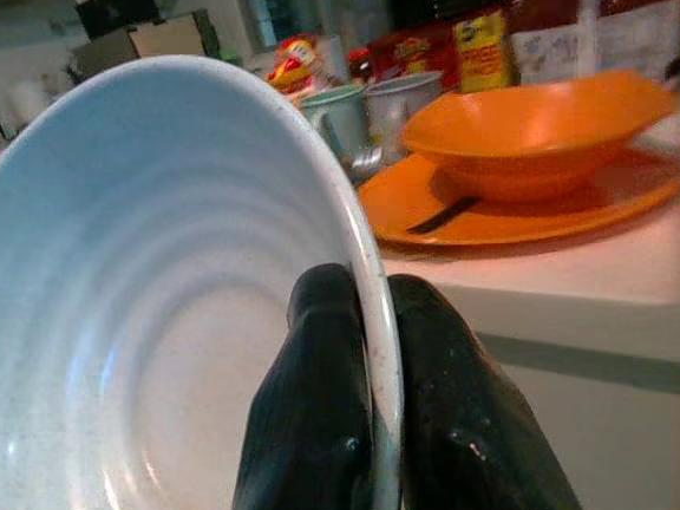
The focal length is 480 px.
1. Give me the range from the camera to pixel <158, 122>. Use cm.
12.4 cm
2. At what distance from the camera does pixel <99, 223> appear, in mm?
146 mm
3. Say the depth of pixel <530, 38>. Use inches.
21.0 in
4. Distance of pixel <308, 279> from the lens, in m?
0.081 m
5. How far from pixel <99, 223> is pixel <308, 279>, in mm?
96 mm
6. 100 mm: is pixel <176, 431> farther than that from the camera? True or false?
true
